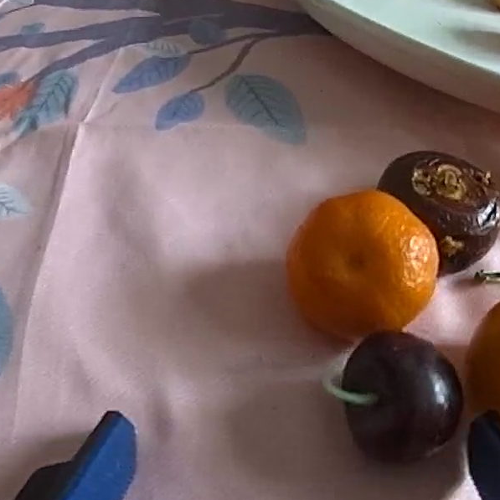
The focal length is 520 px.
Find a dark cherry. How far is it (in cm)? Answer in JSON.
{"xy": [403, 408], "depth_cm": 10.7}
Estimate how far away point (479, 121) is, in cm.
19.6
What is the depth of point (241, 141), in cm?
17.8
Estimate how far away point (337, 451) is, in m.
0.122
